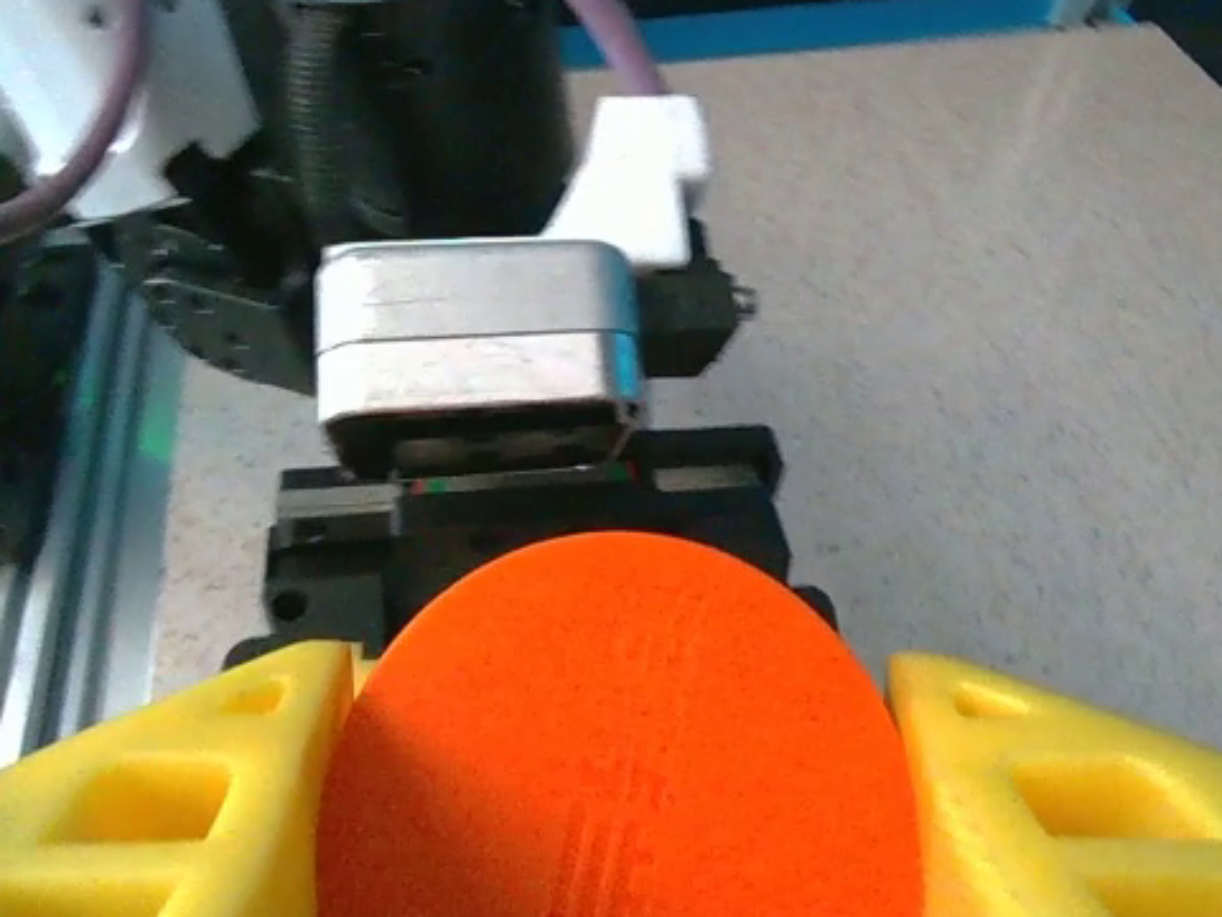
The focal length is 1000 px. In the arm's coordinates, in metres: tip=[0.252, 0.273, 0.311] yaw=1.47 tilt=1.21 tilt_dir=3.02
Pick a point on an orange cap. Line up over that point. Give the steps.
Orange cap: pixel (619, 737)
Going straight down, the gripper lands at: (624, 709)
Gap right in the picture: about -0.002 m
Gap up in the picture: about -0.009 m
Picture right, in the arm's axes = (cos(yaw), sin(yaw)) = (cos(1.47), sin(1.47)) = (0.101, 0.995)
Picture up, in the arm's axes = (-sin(yaw), cos(yaw)) = (-0.995, 0.101)
Move = gap right * picture right + gap up * picture up = -0.002 * (0.101, 0.995) + (-0.009) * (-0.995, 0.101) = (0.009, -0.003) m
Goal = tip + move = (0.252, 0.273) + (0.009, -0.003) = (0.261, 0.270) m
Distance to move = sqrt(0.009^2 + (-0.003)^2) = 0.009 m
Already lined up (within 0.02 m)? 0.009 < 0.02, so yes
